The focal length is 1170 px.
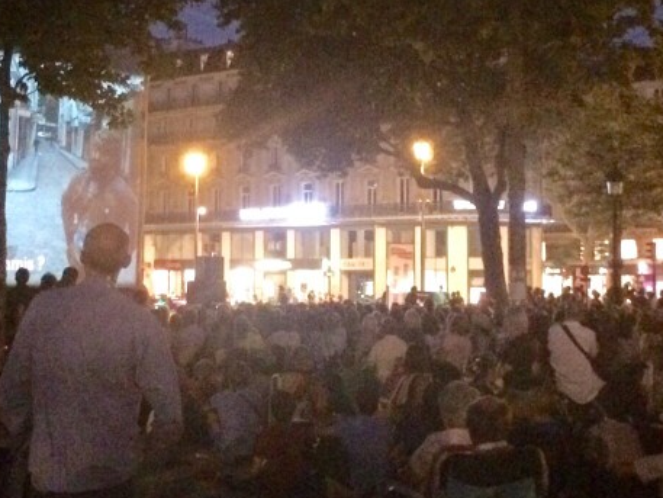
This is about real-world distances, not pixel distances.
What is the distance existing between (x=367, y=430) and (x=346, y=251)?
182 ft

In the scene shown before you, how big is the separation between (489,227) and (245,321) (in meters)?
7.67

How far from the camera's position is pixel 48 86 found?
60.2 feet

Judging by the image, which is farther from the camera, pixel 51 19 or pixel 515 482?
pixel 51 19

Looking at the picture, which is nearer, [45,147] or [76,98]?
[76,98]

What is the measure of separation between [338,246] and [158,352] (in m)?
60.2

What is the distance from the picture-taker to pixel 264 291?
63.6 meters

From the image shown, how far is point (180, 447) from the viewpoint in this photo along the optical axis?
524 inches

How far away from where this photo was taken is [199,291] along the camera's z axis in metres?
24.8

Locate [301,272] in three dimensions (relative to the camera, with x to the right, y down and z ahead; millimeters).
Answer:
(-1724, 1290, 65570)

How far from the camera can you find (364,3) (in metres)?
16.3

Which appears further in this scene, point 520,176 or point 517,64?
point 520,176

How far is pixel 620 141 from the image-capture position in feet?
147

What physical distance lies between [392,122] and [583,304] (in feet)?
20.7

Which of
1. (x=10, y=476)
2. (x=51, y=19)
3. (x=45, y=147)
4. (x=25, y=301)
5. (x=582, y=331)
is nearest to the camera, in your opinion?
(x=10, y=476)

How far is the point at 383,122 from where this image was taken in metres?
28.1

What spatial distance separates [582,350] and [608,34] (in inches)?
281

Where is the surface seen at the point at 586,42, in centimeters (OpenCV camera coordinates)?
(356, -288, 1632)

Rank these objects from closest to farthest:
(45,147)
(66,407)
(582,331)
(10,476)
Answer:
(66,407) < (10,476) < (582,331) < (45,147)

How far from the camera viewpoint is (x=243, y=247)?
232 feet

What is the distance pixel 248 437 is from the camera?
11.5 metres

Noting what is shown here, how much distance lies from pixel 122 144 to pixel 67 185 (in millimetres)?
2909

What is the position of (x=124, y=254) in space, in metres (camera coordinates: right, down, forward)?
(-0.89, 0.02, 4.97)
